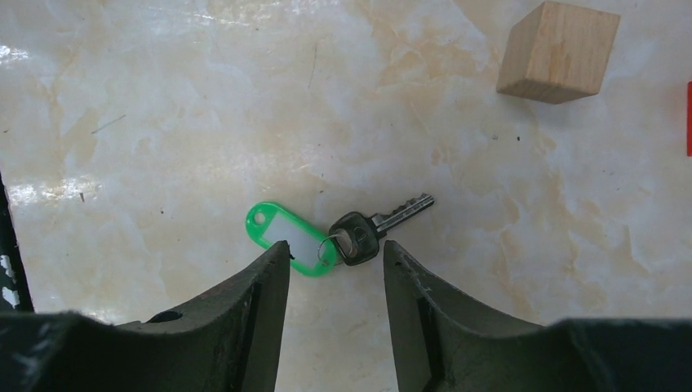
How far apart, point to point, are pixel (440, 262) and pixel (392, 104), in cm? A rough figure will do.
8 centimeters

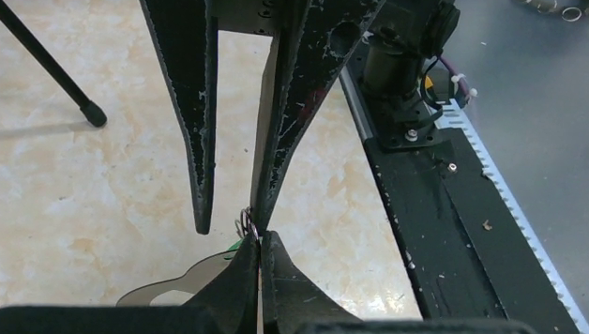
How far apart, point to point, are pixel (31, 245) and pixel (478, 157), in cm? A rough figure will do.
44 centimeters

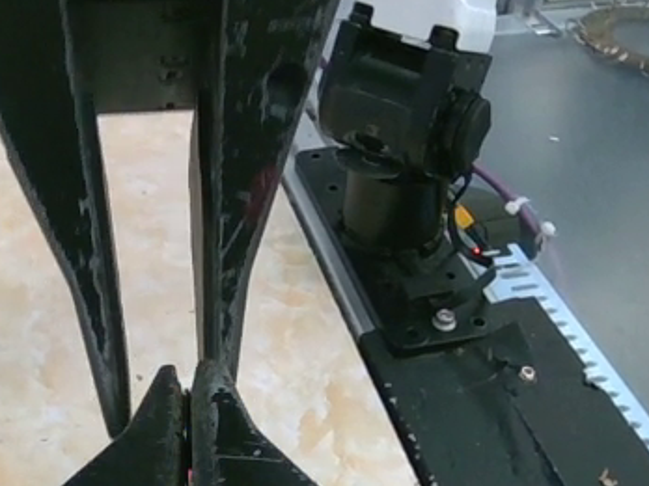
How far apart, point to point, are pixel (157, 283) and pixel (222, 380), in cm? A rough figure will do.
37 centimeters

